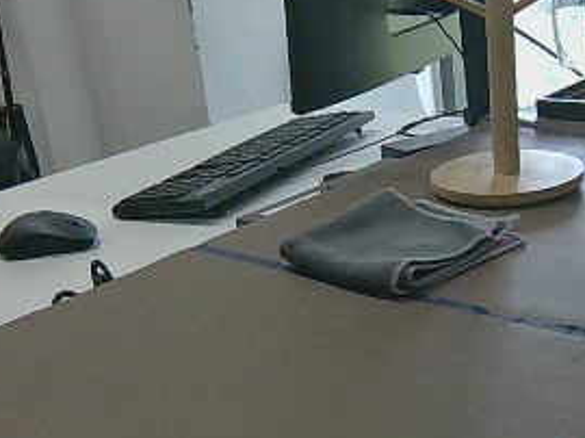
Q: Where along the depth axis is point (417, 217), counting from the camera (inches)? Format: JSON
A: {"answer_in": 28.1}
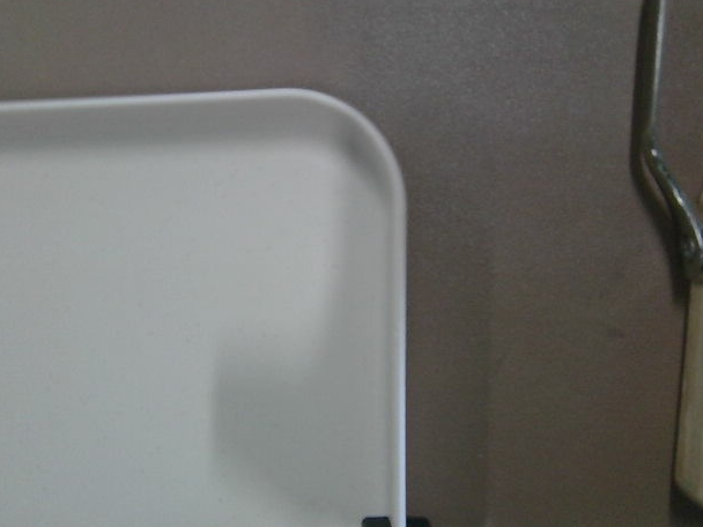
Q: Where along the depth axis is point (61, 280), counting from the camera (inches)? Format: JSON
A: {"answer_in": 6.8}
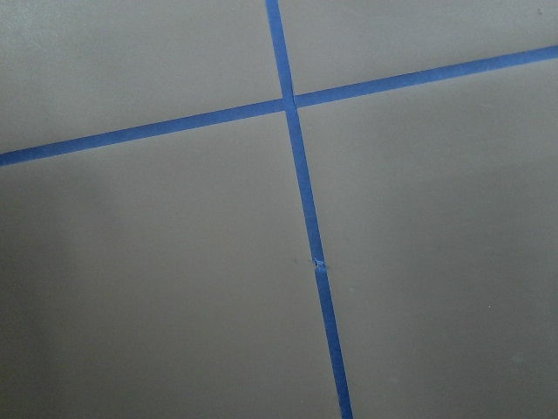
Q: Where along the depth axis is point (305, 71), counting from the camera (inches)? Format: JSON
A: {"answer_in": 12.8}
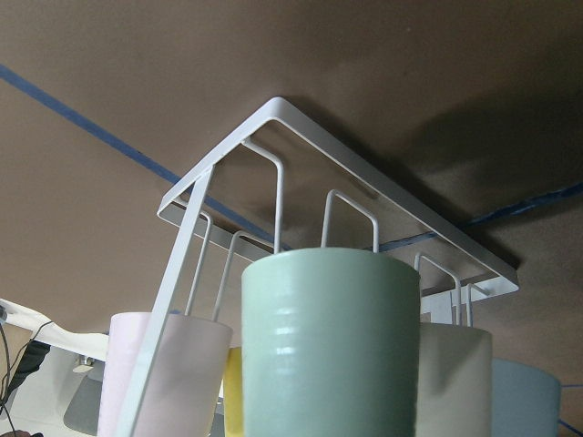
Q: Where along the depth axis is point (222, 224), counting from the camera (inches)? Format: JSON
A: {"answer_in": 12.2}
